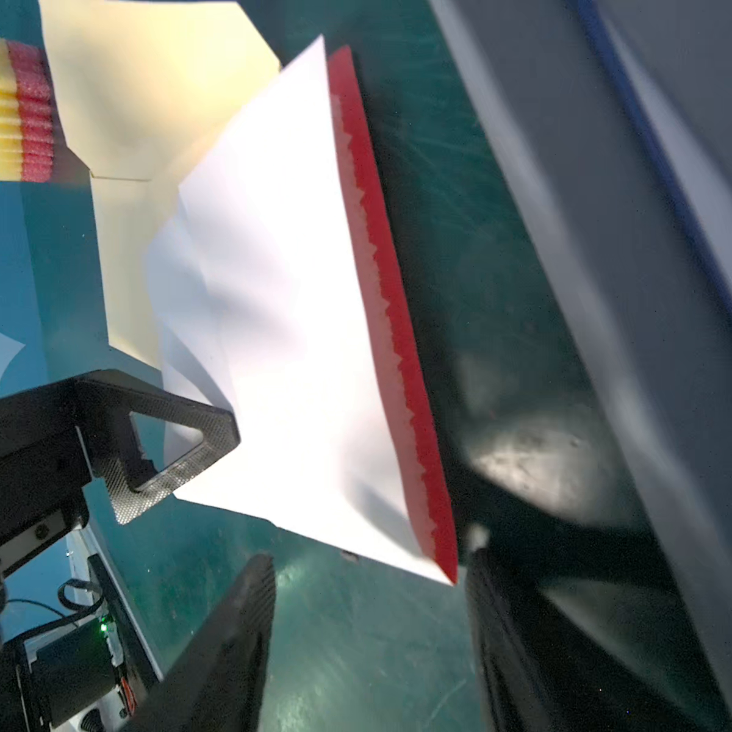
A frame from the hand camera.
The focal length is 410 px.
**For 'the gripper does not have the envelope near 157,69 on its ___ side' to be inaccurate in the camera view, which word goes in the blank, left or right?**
left

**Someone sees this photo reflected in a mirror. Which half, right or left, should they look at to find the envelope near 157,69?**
right

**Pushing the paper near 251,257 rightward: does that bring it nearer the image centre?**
yes

